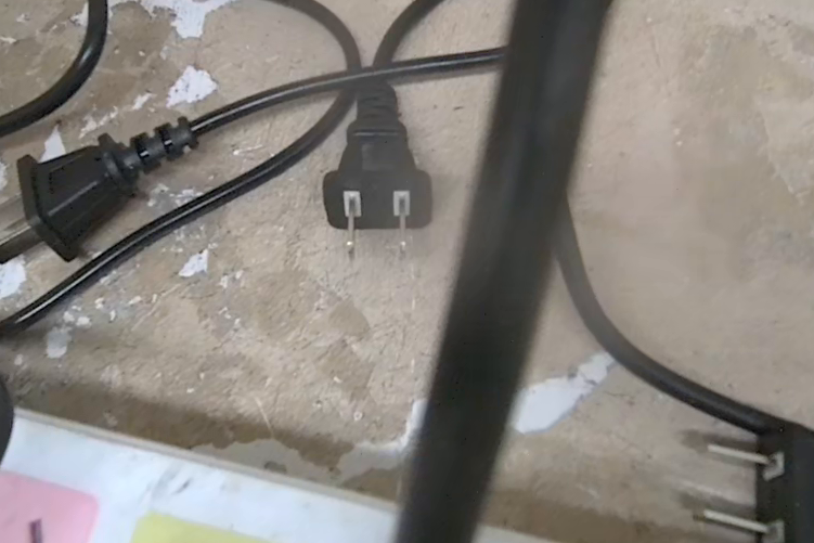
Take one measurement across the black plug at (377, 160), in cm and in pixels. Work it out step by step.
Real size ≈ 2.3 cm
Edge pixels: (324, 176), (410, 151)
Size in pixels = sqrt((410 - 324)^2 + (176 - 151)^2) = 90 px
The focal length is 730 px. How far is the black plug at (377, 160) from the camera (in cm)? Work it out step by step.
Distance from the camera = focal length * real size / size in pixels = 730 * 2.3 / 90 = 18.7 cm
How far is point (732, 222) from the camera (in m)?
0.188
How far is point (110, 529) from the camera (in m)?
0.138
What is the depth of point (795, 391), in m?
0.167
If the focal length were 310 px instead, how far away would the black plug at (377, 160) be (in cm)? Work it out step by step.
Distance from the camera = focal length * real size / size in pixels = 310 * 2.3 / 90 = 7.9 cm
